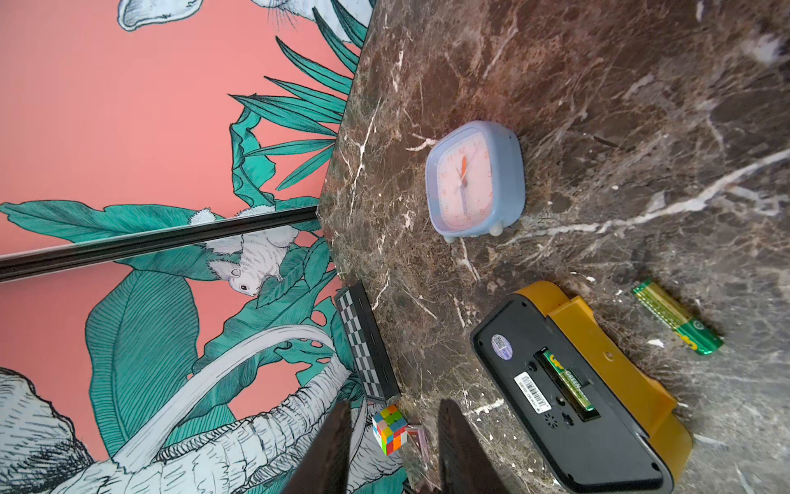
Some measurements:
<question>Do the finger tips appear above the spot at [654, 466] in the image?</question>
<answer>yes</answer>
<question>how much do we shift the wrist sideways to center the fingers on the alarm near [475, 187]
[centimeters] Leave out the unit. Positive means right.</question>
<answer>7.5</answer>
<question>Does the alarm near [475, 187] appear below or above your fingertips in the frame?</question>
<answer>above</answer>
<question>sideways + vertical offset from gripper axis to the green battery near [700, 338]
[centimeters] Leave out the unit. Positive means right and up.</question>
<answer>18.3, -2.7</answer>
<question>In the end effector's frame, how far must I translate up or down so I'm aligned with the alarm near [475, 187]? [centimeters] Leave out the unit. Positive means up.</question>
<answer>2.6</answer>
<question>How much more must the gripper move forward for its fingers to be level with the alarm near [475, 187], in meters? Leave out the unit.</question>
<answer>0.188</answer>
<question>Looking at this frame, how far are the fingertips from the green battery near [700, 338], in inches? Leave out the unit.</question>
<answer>7.7</answer>
